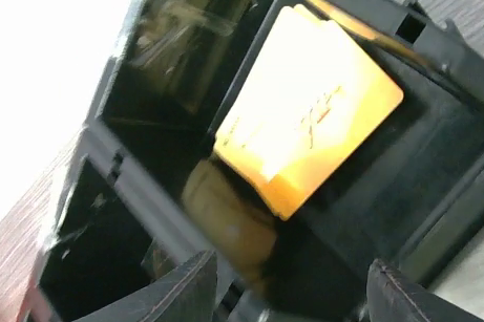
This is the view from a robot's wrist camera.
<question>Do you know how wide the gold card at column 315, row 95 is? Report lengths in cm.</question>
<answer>9.3 centimeters.</answer>
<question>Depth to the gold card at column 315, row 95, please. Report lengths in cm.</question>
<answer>19.6 centimeters.</answer>
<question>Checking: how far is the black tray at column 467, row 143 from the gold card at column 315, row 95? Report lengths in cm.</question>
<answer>7.3 centimeters.</answer>
